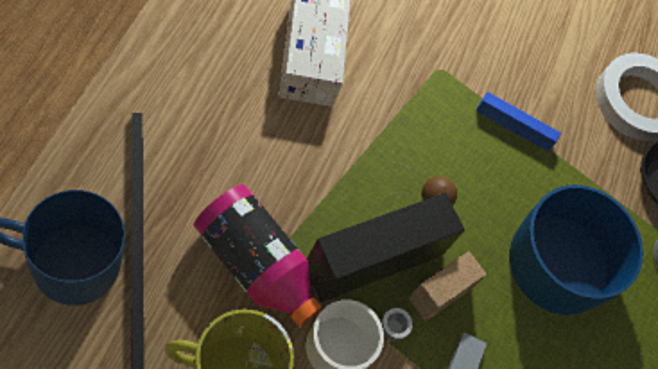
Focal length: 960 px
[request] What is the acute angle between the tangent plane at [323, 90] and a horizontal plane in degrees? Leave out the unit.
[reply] 89
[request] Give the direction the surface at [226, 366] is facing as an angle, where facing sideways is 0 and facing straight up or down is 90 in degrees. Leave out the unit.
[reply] 90
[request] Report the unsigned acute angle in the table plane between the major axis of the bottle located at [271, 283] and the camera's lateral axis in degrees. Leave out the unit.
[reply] 50
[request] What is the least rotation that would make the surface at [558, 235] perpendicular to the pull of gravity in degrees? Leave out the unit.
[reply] 0
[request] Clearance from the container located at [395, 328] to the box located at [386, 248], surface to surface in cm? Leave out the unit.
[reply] 3.8
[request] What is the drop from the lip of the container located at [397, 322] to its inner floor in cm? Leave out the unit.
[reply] 1.9
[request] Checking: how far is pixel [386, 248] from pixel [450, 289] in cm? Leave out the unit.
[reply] 8.5
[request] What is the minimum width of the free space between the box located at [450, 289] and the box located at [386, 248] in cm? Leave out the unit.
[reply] 1.7
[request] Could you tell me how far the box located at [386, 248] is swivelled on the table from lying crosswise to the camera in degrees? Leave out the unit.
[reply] 25
